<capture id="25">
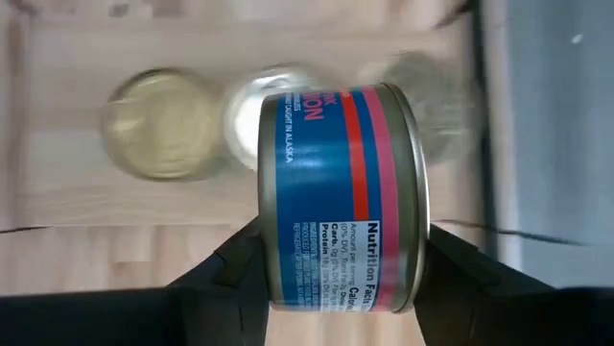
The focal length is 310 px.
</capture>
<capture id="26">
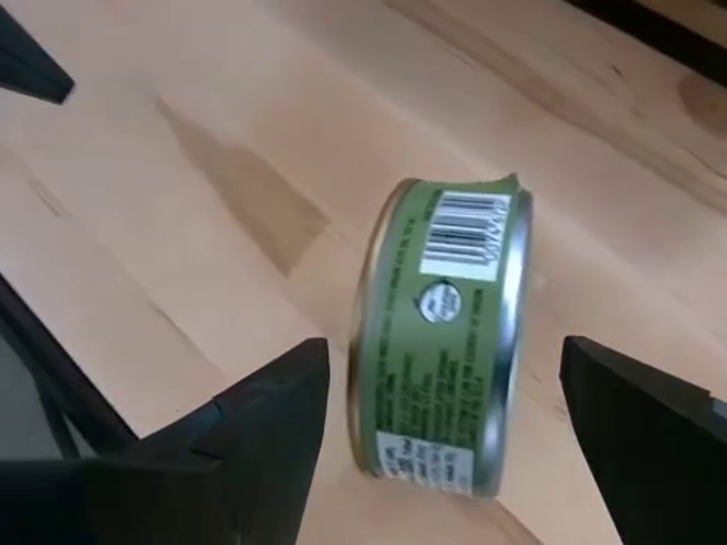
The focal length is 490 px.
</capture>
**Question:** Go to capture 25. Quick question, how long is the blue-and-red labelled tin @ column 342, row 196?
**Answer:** 67 mm.

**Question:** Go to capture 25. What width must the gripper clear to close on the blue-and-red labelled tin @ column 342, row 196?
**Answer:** 45 mm.

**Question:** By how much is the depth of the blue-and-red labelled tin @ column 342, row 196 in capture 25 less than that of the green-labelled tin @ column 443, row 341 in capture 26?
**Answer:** 21 mm.

